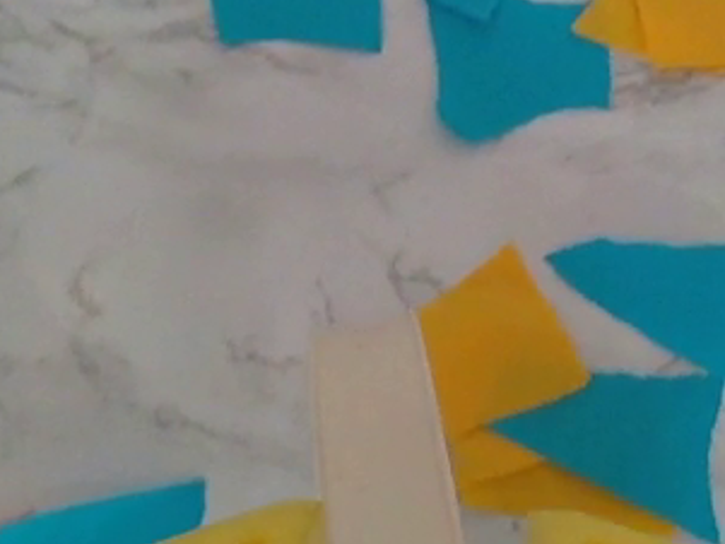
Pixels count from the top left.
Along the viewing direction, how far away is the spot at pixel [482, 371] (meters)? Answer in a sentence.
Relative to the camera, the spot at pixel [482, 371] sits at a depth of 0.286 m.
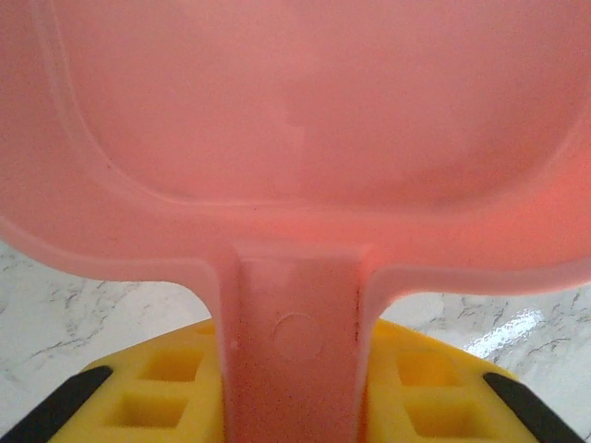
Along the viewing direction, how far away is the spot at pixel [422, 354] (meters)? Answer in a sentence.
Relative to the camera, the spot at pixel [422, 354] sits at a depth of 0.073 m.
